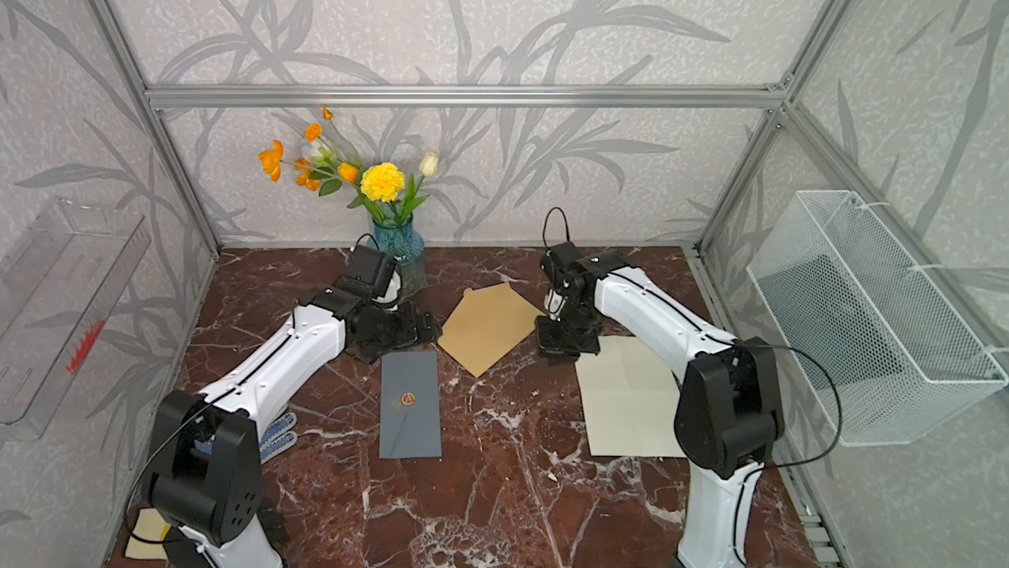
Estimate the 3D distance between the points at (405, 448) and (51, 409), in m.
0.52
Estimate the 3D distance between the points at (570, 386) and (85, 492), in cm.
85.4
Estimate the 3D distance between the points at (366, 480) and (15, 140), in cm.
71.7
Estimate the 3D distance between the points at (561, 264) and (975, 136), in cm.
53.5
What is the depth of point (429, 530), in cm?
82.9
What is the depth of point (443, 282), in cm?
116.4
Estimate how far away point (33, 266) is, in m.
0.73
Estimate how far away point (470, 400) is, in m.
0.97
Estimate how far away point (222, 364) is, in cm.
103.2
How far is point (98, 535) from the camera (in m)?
0.86
